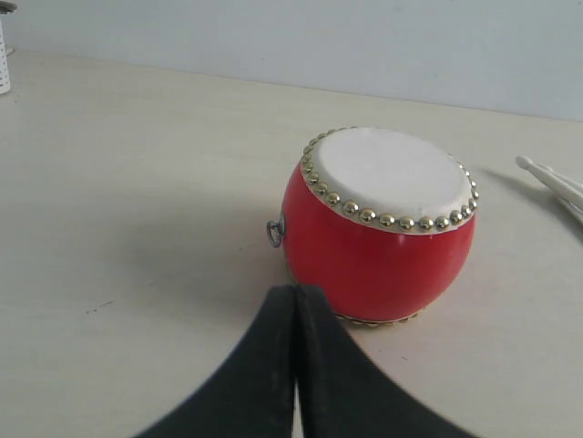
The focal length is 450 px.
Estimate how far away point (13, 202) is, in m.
0.384
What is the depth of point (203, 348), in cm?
29.6
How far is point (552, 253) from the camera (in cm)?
42.5
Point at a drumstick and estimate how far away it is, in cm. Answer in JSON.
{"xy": [566, 187], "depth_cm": 48.3}
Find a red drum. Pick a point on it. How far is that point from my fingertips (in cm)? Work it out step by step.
Where the fingertips would meet: at (296, 318), depth ≈ 12.0 cm
Red drum: at (373, 228), depth ≈ 26.9 cm
Forward = object depth - fingertip depth = 26.9 - 12.0 = 14.9 cm
Right of the fingertips ≈ 4.9 cm
Down from the fingertips ≈ -1.4 cm
Straight-line distance = √(forward² + right² + down²) = √(14.9² + 4.9² + (-1.4)²) = 15.7 cm
